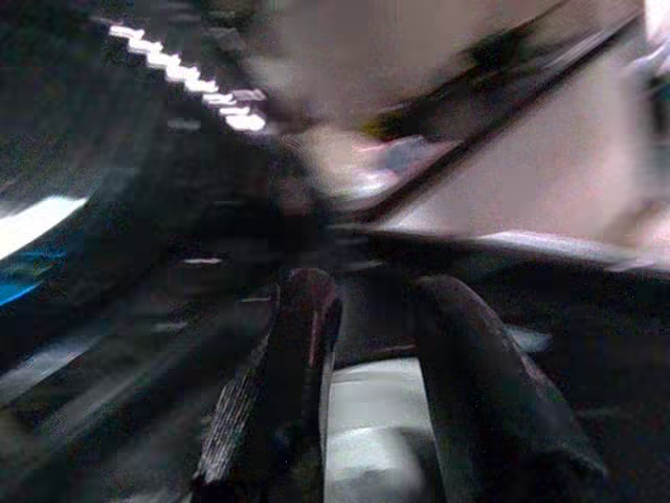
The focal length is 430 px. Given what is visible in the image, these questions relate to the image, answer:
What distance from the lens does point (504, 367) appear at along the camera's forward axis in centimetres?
6.5

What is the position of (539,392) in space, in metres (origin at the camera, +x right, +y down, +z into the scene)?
(0.030, 0.021, 0.063)

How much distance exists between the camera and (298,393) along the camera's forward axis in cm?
6.2

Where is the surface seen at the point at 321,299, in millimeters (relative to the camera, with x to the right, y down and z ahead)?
(-3, 9, 82)

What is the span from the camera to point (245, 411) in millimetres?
62

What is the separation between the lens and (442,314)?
3.26 inches

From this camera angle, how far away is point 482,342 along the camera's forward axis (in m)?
0.070

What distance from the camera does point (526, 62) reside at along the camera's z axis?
3.963ft

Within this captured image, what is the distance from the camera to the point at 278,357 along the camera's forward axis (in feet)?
0.224

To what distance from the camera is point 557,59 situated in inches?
39.28

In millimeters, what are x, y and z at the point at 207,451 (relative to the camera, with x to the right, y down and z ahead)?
(-19, 29, 61)

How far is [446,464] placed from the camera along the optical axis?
0.076 m
